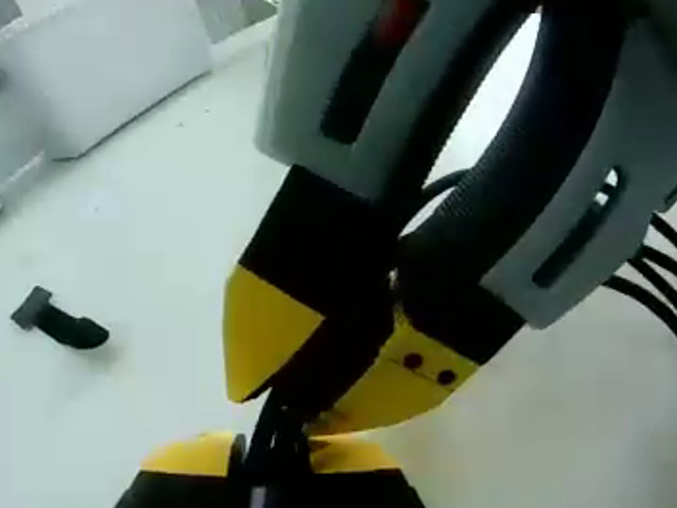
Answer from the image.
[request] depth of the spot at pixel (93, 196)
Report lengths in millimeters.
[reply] 364
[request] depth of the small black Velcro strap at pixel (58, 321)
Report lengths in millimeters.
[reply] 205
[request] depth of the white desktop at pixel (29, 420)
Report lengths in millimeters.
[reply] 151
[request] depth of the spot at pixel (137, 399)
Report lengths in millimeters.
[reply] 152
